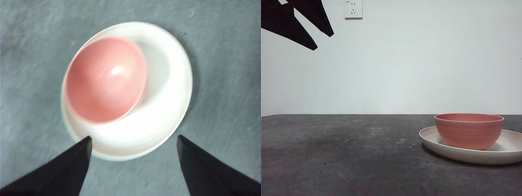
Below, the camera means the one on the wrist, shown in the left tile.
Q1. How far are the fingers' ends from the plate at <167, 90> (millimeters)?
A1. Around 157 mm

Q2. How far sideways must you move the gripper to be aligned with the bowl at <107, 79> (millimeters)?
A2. 45 mm left

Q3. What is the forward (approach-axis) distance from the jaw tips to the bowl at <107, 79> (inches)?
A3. Around 7.5 in

